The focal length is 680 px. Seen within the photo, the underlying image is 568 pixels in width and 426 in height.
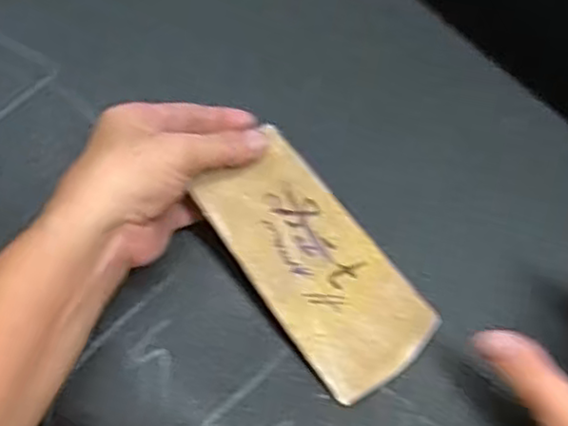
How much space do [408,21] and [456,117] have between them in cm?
7.8

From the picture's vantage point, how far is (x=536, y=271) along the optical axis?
1.275 feet

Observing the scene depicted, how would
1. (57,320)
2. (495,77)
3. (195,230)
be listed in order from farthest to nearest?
(495,77) > (195,230) > (57,320)

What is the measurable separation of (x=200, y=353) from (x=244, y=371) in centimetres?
2.6

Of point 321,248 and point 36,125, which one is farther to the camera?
point 36,125

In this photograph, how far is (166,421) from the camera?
0.35 metres

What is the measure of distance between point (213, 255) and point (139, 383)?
85mm

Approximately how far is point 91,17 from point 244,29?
96 mm

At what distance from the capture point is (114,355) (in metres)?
0.36

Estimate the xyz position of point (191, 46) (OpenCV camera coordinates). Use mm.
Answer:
(-59, -107, 453)

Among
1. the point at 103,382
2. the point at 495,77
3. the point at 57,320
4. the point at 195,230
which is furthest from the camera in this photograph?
the point at 495,77

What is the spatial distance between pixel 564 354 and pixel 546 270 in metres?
0.05

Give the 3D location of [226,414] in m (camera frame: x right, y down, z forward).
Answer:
(-0.030, 0.104, 0.350)

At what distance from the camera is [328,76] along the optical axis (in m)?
0.45

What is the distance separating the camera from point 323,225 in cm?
38.1

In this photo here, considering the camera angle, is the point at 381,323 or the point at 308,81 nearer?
the point at 381,323

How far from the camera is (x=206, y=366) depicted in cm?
36.4

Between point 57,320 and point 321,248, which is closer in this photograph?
point 57,320

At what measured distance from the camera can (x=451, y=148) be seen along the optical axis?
431mm

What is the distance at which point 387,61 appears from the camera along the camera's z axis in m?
0.46

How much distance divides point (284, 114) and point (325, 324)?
14.0 centimetres

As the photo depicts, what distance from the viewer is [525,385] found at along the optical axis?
0.991 ft

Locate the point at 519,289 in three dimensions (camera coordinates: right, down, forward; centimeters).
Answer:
(13.5, 4.4, 38.4)
